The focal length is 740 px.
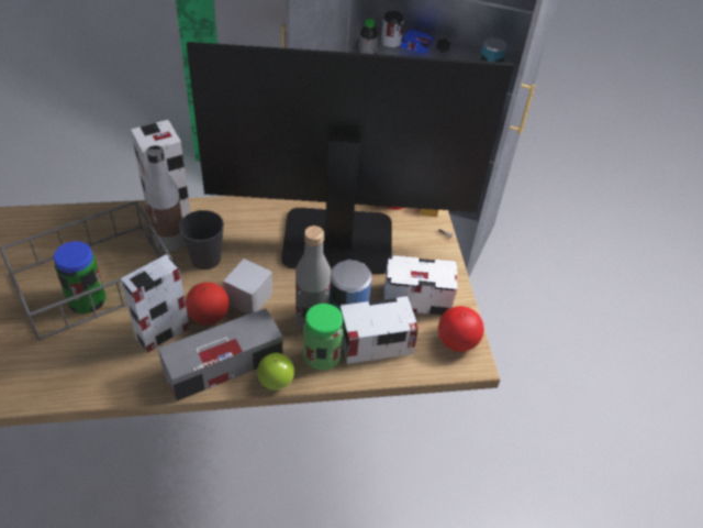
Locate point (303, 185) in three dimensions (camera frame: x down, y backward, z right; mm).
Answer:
(-149, -1399, -90)

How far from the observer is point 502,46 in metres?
2.31

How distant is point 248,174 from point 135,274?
0.30 metres

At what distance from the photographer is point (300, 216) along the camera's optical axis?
154.3 centimetres

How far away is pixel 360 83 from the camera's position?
1228 mm

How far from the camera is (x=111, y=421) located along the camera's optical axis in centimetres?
210.4

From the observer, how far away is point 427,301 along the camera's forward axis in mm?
1374

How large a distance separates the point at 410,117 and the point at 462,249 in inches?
55.82

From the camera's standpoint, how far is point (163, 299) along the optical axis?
124.2 centimetres

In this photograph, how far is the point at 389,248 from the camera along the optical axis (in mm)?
1496

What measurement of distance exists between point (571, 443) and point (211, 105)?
1.47 meters

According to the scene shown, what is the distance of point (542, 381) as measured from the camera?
228.8 cm

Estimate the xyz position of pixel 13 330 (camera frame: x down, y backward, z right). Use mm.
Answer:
(119, -1317, -606)

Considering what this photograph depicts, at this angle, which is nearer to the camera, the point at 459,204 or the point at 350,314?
the point at 350,314

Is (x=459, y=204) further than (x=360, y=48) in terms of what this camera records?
No

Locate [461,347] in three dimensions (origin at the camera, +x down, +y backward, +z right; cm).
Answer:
(14.6, -130.5, 19.4)

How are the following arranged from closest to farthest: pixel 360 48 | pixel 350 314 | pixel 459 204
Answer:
pixel 350 314 → pixel 459 204 → pixel 360 48

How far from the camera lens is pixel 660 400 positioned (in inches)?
89.19

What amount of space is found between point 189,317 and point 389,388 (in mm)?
390

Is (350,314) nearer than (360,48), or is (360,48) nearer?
(350,314)

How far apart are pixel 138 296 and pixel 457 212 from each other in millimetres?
1750

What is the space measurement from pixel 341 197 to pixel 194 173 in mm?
1582

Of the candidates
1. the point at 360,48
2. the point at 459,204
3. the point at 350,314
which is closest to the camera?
the point at 350,314
